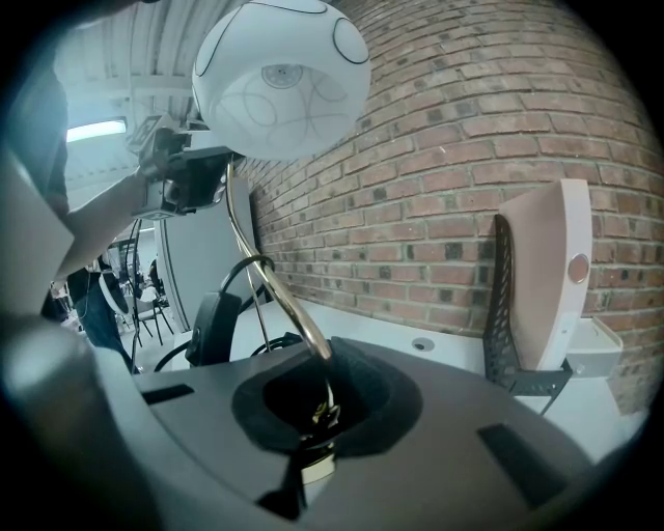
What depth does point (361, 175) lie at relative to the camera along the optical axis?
1.441 ft

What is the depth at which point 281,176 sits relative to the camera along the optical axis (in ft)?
2.33

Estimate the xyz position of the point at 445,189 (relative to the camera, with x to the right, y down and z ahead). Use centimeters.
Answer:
(26.9, -17.6, 30.4)

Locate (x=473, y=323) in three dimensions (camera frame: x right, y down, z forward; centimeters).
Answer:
(36.3, 15.4, 30.6)

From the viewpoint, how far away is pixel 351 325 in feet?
1.63

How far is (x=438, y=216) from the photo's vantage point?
0.33 m

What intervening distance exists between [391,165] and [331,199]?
0.783ft

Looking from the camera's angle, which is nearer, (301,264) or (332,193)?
(332,193)

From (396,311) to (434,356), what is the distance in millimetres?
178

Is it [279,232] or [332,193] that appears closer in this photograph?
[332,193]

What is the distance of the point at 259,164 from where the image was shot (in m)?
0.84

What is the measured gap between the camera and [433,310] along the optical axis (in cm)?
37.9

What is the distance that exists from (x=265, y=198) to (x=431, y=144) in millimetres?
866

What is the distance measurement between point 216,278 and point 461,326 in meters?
1.05

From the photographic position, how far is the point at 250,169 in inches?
36.92

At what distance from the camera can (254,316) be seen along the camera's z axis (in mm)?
631

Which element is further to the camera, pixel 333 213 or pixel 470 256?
pixel 333 213
